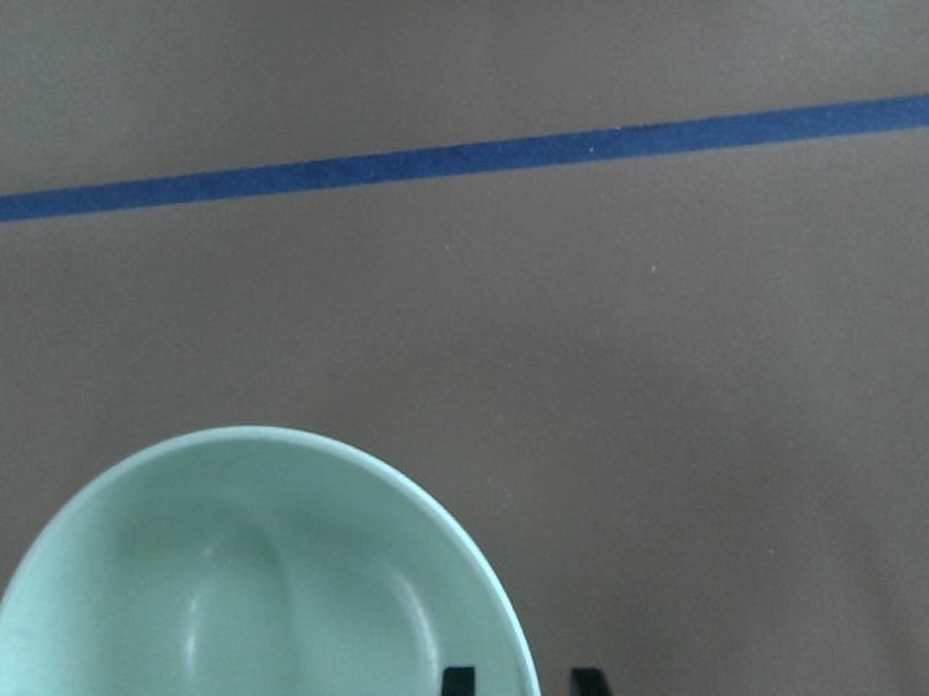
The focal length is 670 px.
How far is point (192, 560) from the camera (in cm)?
19.5
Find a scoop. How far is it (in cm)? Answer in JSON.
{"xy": [266, 561], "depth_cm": 19.8}
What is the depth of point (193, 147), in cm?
23.0
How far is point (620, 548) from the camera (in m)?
0.189
